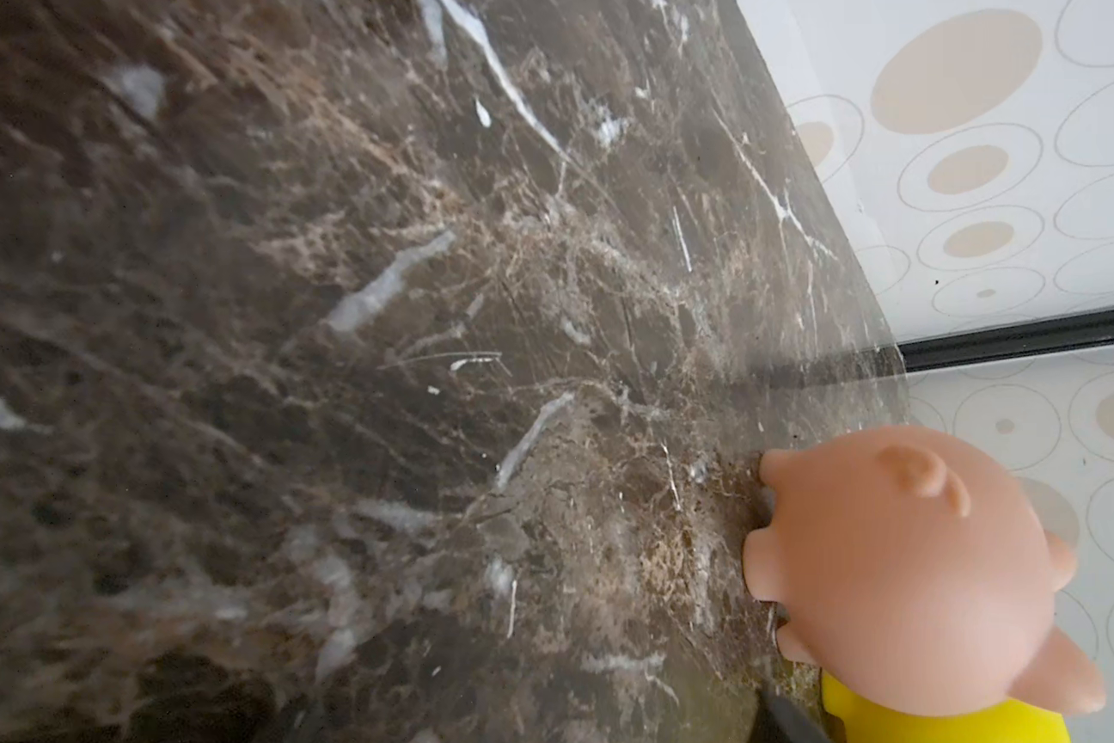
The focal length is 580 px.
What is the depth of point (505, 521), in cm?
14.1
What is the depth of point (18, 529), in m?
0.073
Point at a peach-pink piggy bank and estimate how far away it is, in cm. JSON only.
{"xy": [905, 555], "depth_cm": 21.3}
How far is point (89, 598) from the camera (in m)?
0.078
